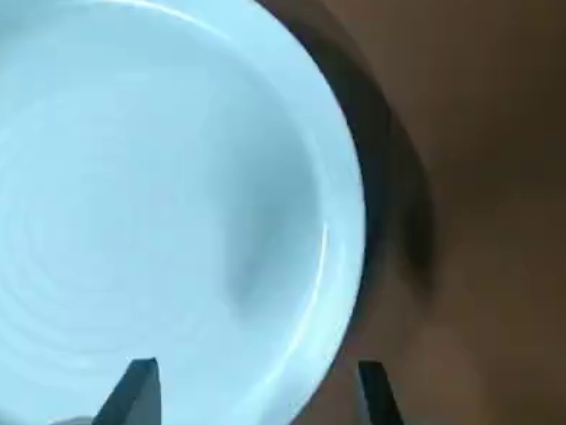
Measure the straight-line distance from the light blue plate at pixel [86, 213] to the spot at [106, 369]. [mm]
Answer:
about 53 millimetres
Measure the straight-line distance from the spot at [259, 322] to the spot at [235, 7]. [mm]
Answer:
about 108 millimetres
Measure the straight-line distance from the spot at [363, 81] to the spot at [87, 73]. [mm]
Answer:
about 98 millimetres
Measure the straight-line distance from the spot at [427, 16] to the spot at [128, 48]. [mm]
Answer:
about 107 millimetres
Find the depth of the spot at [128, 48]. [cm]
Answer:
about 19.7 centimetres
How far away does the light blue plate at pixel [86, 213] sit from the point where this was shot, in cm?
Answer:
about 19.5 centimetres
